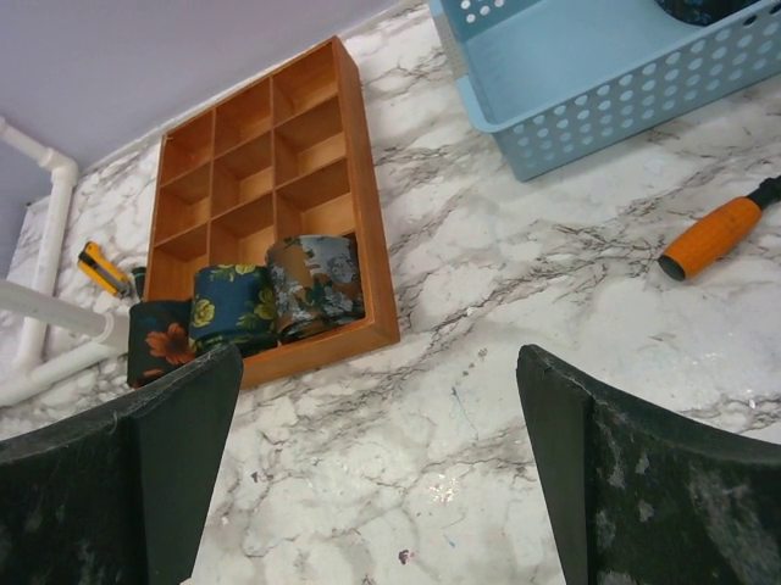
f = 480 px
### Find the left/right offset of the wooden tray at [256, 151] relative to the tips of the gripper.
left by 145 millimeters

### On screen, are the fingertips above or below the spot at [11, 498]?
above

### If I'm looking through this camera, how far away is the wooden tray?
531 millimeters

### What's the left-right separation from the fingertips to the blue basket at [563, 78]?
right by 157 millimeters

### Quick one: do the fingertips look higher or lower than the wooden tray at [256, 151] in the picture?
lower

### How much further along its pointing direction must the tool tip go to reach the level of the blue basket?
336 millimeters

